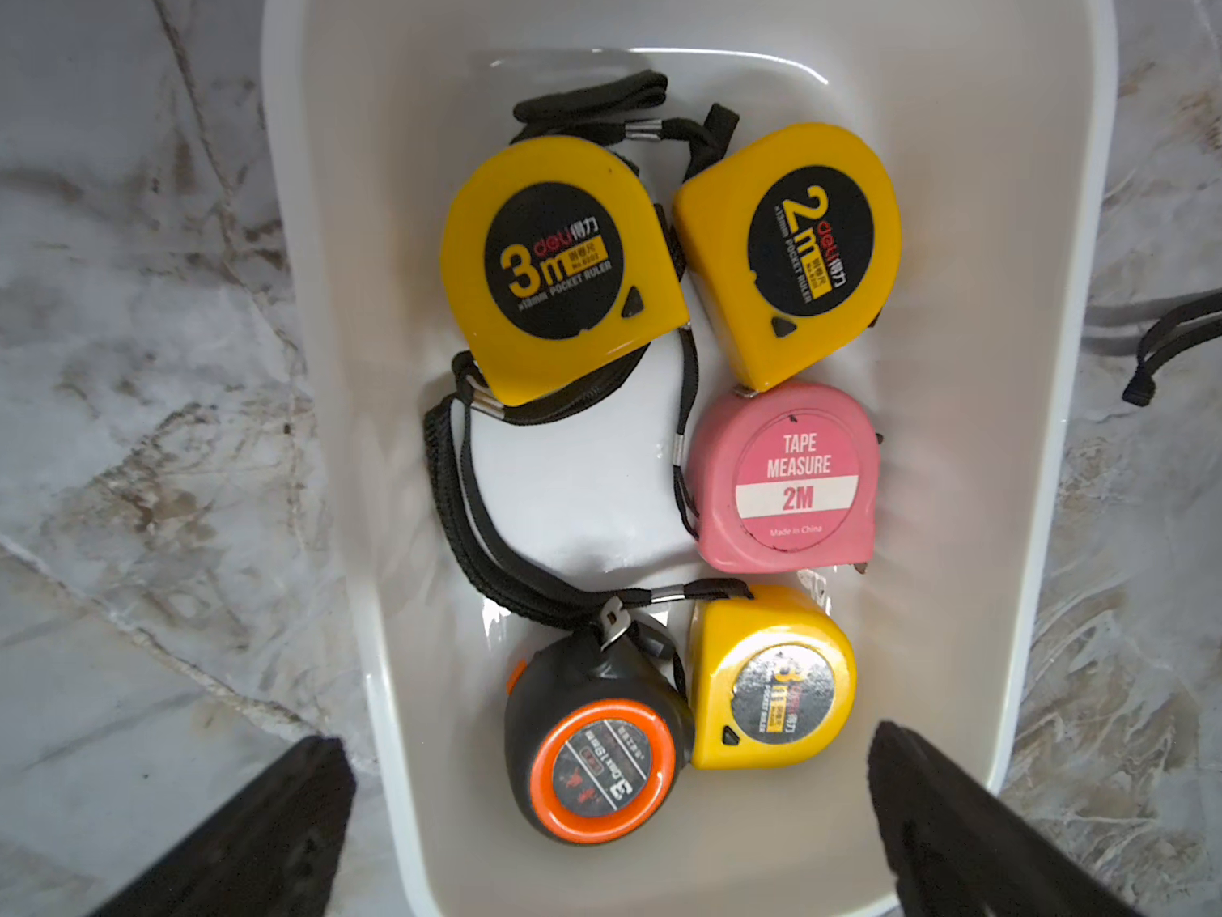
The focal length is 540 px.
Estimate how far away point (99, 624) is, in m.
0.163
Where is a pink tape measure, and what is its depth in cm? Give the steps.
Location: (783, 456)
Opposite edges: (688, 480), (877, 474)
Size in pixels = sqrt((877 - 688)**2 + (480 - 474)**2) = 189 px
Physical size ~ 6.1 cm
Distance = focal length * physical size / size in pixels = 540 * 6.1 / 189 = 17.4 cm
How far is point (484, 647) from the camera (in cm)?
18.2
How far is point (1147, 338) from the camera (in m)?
0.197
